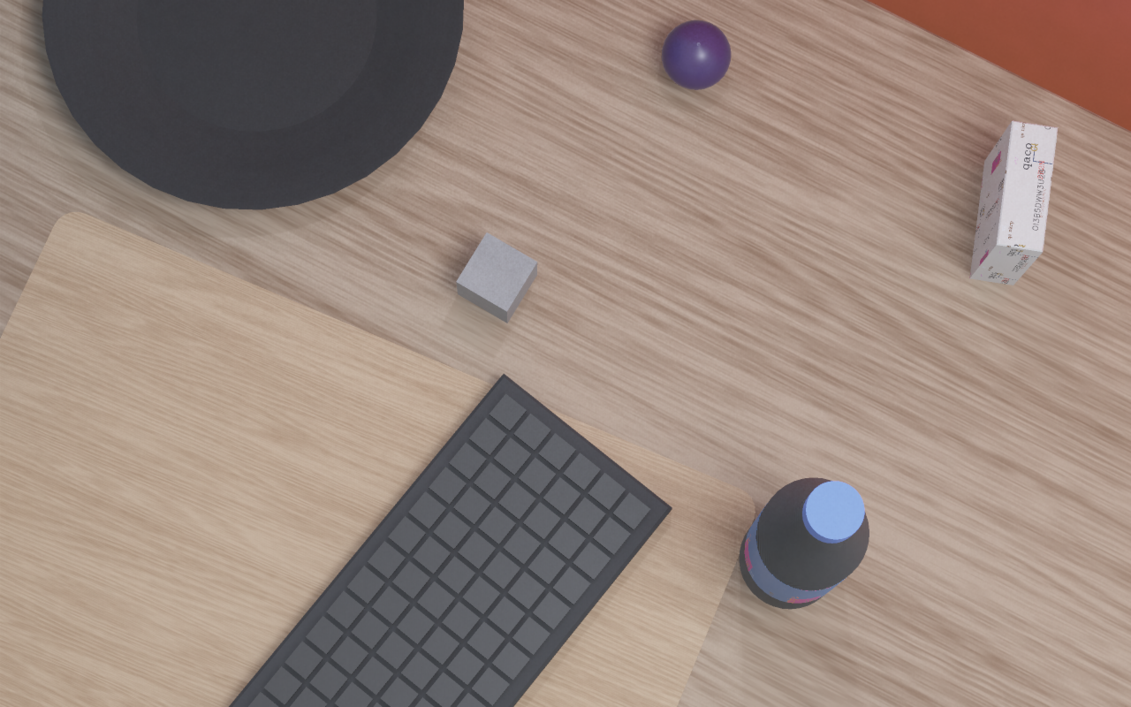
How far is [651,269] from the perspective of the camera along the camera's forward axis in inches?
60.62

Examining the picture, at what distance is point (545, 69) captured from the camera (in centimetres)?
156.3

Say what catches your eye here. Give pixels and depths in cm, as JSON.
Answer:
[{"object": "bottle", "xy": [804, 543], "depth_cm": 132.4}, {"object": "cube", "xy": [497, 277], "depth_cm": 150.1}]

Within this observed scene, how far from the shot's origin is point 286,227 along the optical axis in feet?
5.057

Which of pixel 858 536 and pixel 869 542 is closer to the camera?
pixel 858 536

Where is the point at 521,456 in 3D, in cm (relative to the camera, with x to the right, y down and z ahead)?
(-2.6, 6.1, 149.9)

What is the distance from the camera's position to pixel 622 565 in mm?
1491

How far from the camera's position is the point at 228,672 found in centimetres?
148.9

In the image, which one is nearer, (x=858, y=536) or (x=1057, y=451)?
(x=858, y=536)

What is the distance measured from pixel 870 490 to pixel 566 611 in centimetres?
19.9

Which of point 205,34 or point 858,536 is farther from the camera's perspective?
point 205,34

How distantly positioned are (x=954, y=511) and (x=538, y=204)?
315mm

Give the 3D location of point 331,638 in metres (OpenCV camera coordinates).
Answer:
(-0.138, 0.168, 1.477)

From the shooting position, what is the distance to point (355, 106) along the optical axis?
1549mm

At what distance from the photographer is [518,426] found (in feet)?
4.939

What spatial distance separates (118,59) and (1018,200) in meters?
0.555

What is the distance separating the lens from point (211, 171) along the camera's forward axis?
1.531m

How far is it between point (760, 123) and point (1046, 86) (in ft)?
0.949
